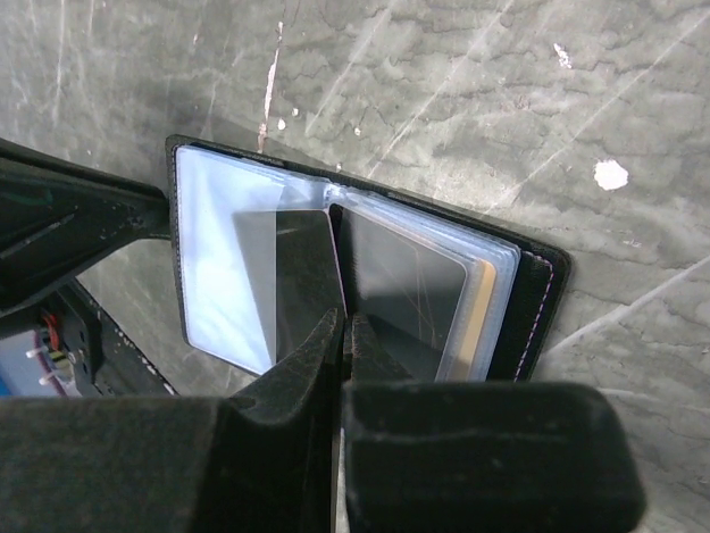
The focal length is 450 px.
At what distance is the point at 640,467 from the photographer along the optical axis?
0.116 m

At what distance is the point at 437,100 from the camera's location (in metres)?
0.124

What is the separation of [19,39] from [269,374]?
33.2 centimetres

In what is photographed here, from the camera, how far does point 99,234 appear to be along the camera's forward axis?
0.204 m

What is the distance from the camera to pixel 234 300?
19.2 cm

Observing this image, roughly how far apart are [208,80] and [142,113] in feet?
0.197

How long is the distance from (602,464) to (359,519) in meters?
0.017

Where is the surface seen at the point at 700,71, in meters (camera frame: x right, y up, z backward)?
(0.070, 0.039, -0.087)

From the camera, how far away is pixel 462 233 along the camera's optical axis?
125 mm

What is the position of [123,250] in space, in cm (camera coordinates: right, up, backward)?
(-14.5, 1.0, -28.2)

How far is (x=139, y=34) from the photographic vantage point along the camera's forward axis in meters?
0.208

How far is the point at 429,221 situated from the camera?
13.0 centimetres

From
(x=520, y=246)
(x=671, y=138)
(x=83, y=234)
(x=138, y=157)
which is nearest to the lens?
(x=671, y=138)

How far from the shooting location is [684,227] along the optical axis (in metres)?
0.096

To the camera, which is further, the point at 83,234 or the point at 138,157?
the point at 138,157

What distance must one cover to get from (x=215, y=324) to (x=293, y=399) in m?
0.138

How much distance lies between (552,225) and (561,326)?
28 mm

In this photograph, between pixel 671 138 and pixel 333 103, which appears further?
pixel 333 103

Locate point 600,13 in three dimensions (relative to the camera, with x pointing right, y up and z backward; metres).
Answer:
(0.054, 0.055, -0.095)

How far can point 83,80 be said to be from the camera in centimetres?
25.4

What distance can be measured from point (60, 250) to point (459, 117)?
179mm

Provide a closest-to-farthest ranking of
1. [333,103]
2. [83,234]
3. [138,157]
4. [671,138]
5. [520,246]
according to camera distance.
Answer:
[671,138]
[520,246]
[333,103]
[83,234]
[138,157]

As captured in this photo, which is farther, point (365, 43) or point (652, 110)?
point (365, 43)
